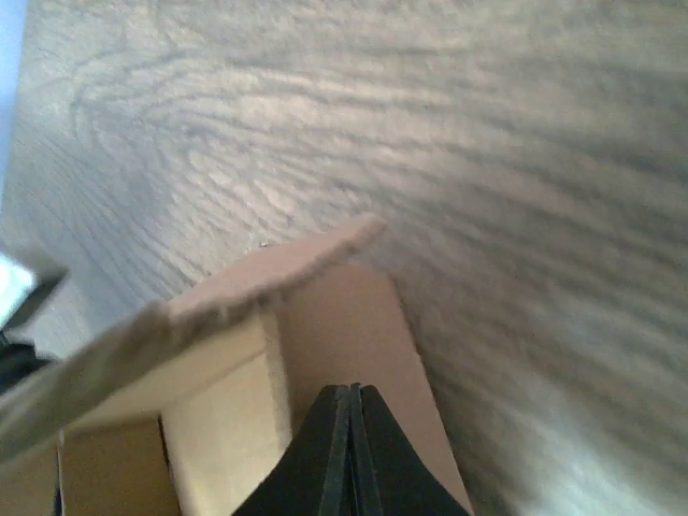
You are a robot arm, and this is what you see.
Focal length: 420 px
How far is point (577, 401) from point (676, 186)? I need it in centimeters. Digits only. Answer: 5.5
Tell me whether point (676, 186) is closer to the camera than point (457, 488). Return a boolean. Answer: True
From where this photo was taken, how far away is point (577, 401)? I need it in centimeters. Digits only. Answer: 10.3
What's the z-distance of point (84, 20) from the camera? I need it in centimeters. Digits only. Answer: 34.5
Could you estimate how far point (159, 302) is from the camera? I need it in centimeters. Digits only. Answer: 24.5
